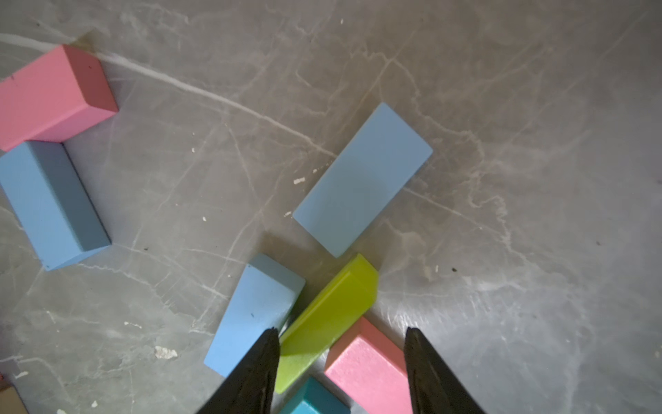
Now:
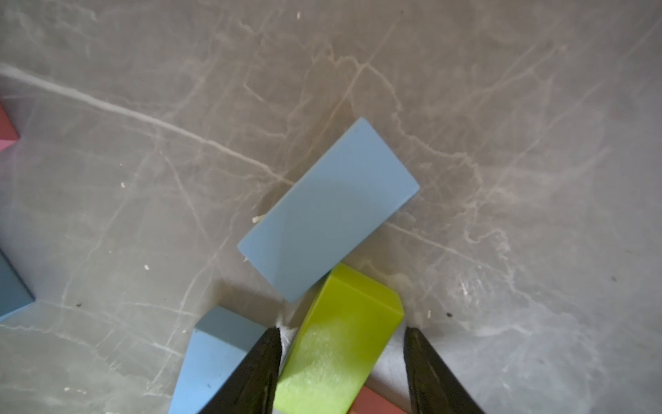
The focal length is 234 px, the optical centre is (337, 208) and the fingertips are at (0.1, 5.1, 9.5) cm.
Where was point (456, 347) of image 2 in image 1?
[460, 300]
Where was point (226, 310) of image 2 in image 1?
[266, 257]
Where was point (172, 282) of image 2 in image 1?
[224, 232]
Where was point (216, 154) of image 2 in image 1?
[269, 127]
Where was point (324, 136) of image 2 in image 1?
[356, 115]
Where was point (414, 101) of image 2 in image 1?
[430, 88]
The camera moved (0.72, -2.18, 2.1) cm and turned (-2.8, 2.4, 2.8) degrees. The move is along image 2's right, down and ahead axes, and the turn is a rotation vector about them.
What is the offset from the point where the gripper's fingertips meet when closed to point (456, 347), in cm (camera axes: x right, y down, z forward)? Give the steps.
In image 1: (460, 300)
Lens distortion: small
With the camera's turn undone = (460, 300) rotated by (2.8, -2.4, -2.8) degrees = (450, 280)
Shift in y = 280 - 347 = -67 px
Pixels from centre = 280 - 208 = 72 px
Depth = (focal length · move down - pixels from centre · move ahead) / shift = (234 · (-2.18) - 72 · 2.1) / (-67) = (-510.12 - 151.2) / (-67) = -661.32 / (-67) = 9.9 cm
Right of the camera ≈ 5.0 cm
Down from the camera ≈ 5.5 cm
Offset = (right, down, depth) - fingertips = (5.0, 5.5, 9.9) - (0.1, 5.1, 9.5) = (4.9, 0.4, 0.4) cm
Between the fingers? maybe
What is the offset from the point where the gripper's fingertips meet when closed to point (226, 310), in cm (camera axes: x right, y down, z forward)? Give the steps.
In image 1: (266, 257)
Lens distortion: small
With the camera's turn undone = (266, 257) rotated by (2.8, -2.4, -2.8) degrees = (258, 249)
Shift in y = 249 - 310 = -61 px
Pixels from centre = 249 - 208 = 41 px
Depth = (focal length · move down - pixels from centre · move ahead) / shift = (234 · (-2.18) - 41 · 2.1) / (-61) = (-510.12 - 86.1) / (-61) = -596.22 / (-61) = 9.8 cm
Right of the camera ≈ -4.7 cm
Down from the camera ≈ 4.0 cm
Offset = (right, down, depth) - fingertips = (-4.7, 4.0, 9.8) - (0.1, 5.1, 9.5) = (-4.8, -1.1, 0.3) cm
Between the fingers? maybe
